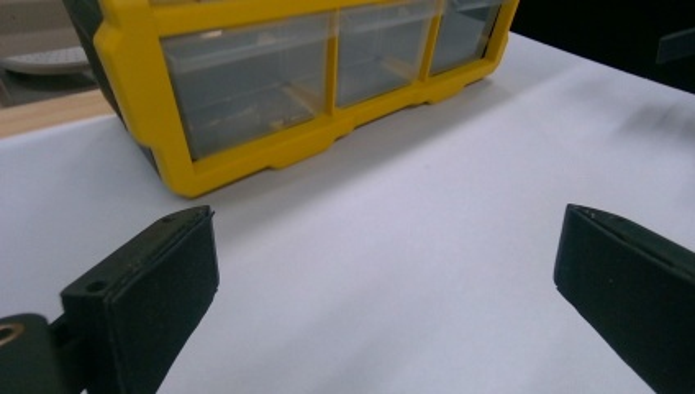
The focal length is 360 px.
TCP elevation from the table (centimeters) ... 9.4
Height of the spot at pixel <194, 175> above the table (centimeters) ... 2.5
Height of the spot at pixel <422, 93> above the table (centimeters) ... 1.9
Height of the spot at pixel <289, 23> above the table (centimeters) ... 10.4
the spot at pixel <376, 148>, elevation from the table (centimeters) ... 0.0
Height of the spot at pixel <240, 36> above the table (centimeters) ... 10.2
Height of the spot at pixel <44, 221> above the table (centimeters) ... 0.0
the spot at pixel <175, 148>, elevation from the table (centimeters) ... 4.8
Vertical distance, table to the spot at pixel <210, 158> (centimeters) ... 2.5
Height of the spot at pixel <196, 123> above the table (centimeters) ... 5.1
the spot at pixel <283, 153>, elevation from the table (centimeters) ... 1.6
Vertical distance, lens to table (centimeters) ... 17.4
